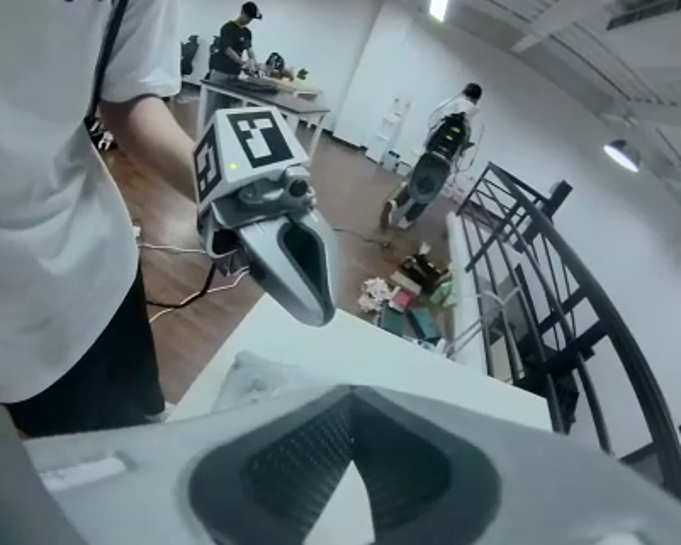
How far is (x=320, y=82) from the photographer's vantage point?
3588 millimetres

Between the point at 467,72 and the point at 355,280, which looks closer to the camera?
the point at 355,280

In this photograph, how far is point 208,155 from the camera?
0.617 feet

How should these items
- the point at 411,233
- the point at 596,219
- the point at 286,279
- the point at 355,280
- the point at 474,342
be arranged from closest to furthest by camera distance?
the point at 286,279
the point at 474,342
the point at 355,280
the point at 411,233
the point at 596,219

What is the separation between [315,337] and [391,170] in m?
3.788

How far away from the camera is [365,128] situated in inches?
146.03

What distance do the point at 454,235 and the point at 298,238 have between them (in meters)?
2.767

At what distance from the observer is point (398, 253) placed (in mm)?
2242

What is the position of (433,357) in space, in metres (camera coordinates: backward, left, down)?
(-0.566, -0.215, 0.201)

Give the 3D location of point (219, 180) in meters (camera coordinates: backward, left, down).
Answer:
(-0.177, 0.091, -0.067)

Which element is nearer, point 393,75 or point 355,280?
point 355,280

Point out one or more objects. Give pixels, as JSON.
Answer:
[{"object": "pack", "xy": [235, 377]}]

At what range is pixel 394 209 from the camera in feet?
8.049

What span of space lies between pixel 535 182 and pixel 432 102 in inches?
81.55

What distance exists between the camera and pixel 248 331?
1.528 feet

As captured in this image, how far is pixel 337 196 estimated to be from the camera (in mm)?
2626

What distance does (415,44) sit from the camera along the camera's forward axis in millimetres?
2905

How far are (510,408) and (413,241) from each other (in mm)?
2089
